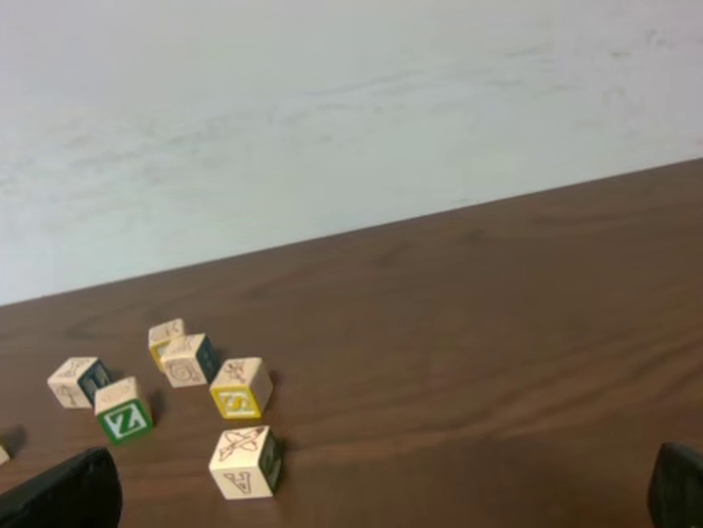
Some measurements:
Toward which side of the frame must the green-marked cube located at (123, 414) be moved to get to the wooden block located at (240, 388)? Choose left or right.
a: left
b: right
b
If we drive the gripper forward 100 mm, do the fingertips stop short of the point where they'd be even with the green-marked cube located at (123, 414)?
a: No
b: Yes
b
